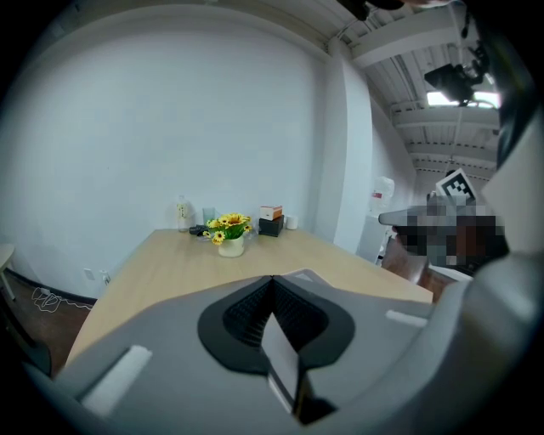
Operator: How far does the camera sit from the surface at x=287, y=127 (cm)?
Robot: Its depth is about 88.4 centimetres.
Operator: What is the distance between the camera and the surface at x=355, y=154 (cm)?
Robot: It's 94.5 centimetres away.
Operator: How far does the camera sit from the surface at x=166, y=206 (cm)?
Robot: Depth: 65.1 centimetres.
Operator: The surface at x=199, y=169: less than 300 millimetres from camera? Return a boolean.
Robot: false
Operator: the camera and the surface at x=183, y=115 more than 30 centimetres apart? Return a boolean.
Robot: true
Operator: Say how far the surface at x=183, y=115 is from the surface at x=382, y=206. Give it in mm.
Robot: Best guess: 1996 millimetres.
